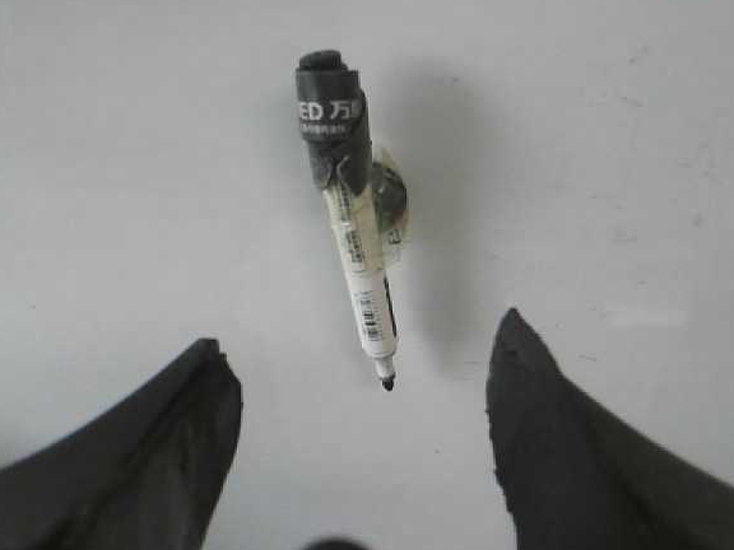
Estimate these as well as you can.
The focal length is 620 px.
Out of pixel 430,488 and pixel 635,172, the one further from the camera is pixel 430,488.
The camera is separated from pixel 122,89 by 21.2 centimetres.
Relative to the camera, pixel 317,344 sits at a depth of 26.7 centimetres.
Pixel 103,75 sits 21.0 centimetres from the camera.
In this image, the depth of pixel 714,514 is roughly 6.8 centimetres.
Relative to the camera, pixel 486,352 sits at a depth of 26.3 centimetres.
